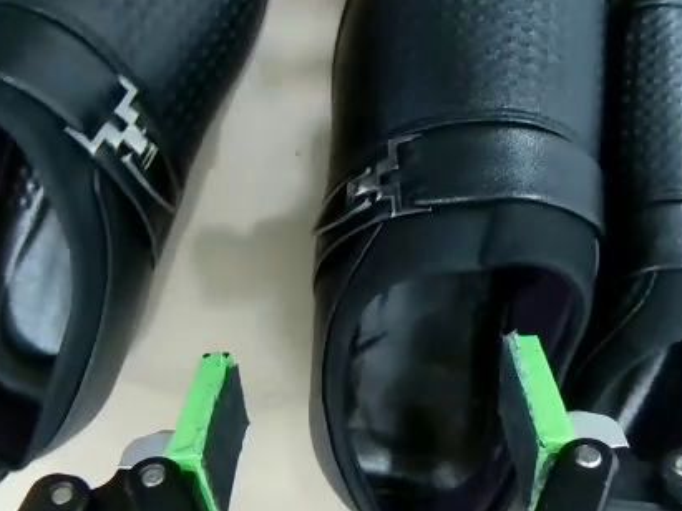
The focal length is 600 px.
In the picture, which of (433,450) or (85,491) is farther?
(433,450)

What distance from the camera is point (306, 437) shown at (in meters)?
0.268

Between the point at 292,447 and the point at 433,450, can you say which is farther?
the point at 292,447

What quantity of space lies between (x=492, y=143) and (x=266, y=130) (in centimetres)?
10.3

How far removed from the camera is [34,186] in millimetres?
197

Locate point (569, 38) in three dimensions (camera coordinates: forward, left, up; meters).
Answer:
(0.166, -0.069, 0.066)

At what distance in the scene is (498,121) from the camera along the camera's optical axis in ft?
0.508

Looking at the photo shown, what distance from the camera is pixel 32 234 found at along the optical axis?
201mm

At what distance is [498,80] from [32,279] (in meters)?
0.175

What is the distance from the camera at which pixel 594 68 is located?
0.169 meters

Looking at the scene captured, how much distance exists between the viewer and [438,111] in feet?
0.528

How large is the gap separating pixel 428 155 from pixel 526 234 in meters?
0.034

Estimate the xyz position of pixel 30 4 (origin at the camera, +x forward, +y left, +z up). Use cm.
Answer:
(13.9, 8.5, 6.8)

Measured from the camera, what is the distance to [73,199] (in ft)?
0.482

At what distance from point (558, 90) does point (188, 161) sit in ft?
0.379

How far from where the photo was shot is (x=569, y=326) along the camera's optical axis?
0.505 feet

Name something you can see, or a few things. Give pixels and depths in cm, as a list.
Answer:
- neighbour shoe (82,121): 14.3 cm

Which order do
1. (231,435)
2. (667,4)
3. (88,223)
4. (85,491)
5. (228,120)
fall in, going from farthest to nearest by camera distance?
(228,120) > (667,4) > (88,223) > (231,435) > (85,491)
